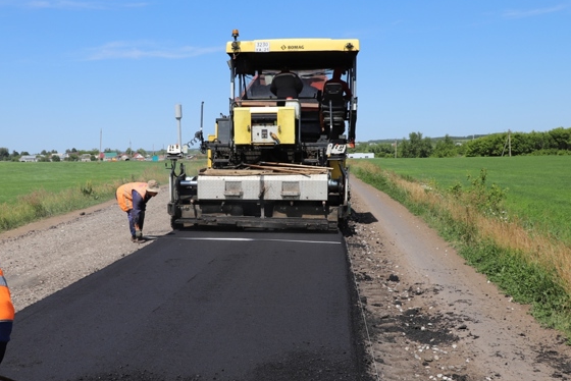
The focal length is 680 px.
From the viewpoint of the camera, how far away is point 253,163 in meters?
13.1

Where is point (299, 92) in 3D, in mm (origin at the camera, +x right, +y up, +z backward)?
(257, 1915, -13446)

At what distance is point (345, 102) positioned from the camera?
533 inches

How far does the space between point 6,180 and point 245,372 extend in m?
45.2

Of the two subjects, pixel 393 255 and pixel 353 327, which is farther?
pixel 393 255

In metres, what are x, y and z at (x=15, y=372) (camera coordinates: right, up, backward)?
(-2.01, -1.36, -4.89)

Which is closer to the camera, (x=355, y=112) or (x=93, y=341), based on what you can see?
(x=93, y=341)

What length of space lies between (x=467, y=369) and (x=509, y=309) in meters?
2.35

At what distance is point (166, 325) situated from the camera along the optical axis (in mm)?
6205

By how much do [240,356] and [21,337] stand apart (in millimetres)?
1972

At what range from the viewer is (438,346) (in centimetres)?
616

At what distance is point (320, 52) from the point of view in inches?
521

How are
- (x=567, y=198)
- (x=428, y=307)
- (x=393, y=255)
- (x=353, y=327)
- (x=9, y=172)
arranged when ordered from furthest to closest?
(x=9, y=172)
(x=567, y=198)
(x=393, y=255)
(x=428, y=307)
(x=353, y=327)

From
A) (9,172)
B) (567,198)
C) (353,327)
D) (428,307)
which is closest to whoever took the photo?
(353,327)

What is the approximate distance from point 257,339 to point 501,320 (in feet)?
9.21

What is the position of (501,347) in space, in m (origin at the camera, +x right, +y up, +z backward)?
(1.91, -1.41, -6.18)

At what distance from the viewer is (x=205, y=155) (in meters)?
13.9

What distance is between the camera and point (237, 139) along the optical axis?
501 inches

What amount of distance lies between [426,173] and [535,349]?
40.5 m

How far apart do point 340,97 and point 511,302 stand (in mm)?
6368

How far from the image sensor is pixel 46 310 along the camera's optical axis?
22.0 ft

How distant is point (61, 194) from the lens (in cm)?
2469

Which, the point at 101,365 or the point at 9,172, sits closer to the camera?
the point at 101,365
